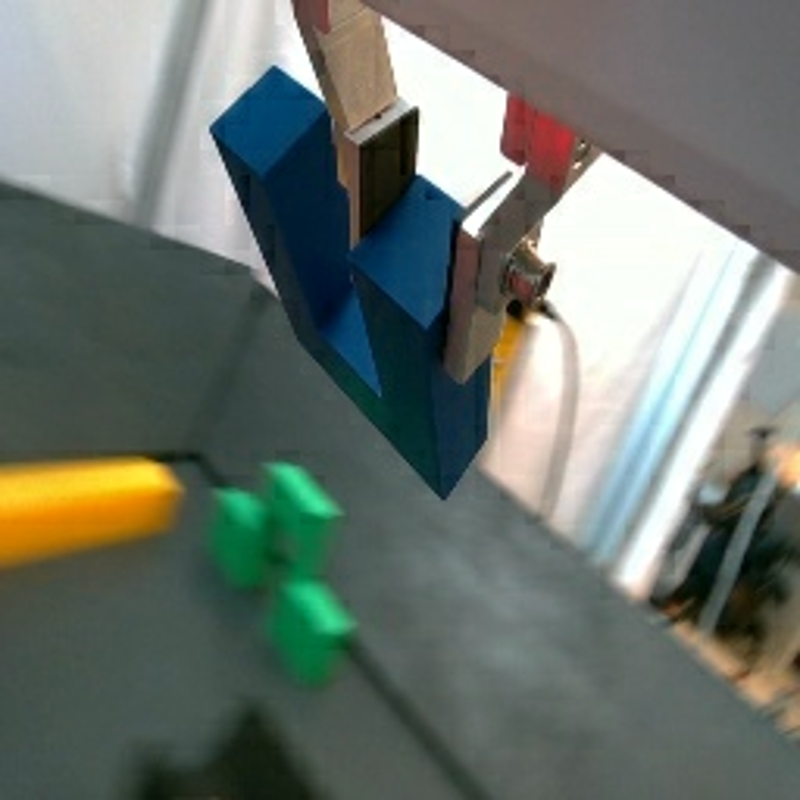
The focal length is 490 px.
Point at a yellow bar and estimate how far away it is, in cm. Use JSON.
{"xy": [45, 510], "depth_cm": 36.9}
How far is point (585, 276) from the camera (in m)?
0.588
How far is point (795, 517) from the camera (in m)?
2.506
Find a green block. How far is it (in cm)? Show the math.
Pixel: (310, 629)
Edges: (272, 612), (342, 647)
Apparent span = sqrt((342 - 272)^2 + (647 - 612)^2) = 78 px
Actual span ≈ 6.7 cm
Distance from the camera = focal length * actual span / apparent span = 490 * 6.7 / 78 = 42.1 cm
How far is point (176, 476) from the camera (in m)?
0.546
